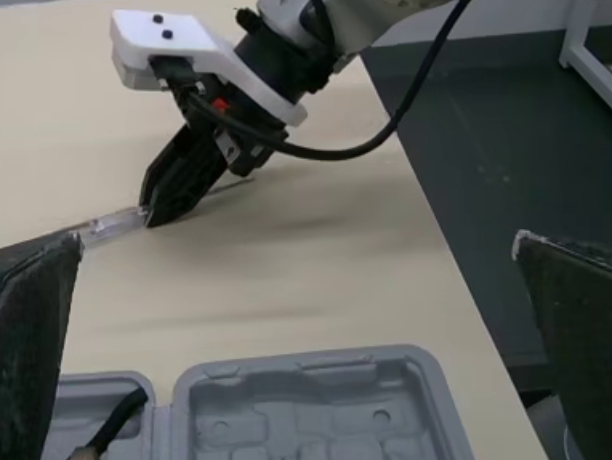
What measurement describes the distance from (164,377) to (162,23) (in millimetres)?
177

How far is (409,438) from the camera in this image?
0.274m

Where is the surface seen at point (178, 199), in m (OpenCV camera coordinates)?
(-0.077, -0.018, 0.374)

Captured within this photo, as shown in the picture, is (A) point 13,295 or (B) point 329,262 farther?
(B) point 329,262

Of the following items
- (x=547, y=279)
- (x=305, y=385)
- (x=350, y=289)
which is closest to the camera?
(x=547, y=279)

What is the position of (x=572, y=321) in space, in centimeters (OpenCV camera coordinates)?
(3.7, 1.3, 9.1)

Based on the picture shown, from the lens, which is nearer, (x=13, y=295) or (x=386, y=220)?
(x=13, y=295)

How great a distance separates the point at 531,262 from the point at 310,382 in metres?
0.197

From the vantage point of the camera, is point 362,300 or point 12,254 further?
point 362,300

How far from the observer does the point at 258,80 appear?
0.330 meters

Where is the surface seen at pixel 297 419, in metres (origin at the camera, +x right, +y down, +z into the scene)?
(-0.005, 0.084, 0.285)

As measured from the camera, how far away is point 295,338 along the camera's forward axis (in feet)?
1.059

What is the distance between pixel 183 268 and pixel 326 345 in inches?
3.75

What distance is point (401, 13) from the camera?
0.322 metres

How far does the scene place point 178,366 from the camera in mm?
310

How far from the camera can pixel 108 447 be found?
0.268 meters

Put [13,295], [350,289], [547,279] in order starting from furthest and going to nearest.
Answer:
[350,289] → [547,279] → [13,295]

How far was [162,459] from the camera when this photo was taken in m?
0.254

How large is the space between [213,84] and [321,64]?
0.061m

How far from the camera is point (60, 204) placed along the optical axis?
0.399 meters

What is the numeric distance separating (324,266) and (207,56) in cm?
13.3

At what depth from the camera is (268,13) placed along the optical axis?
33.5cm

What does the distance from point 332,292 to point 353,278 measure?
0.016 meters
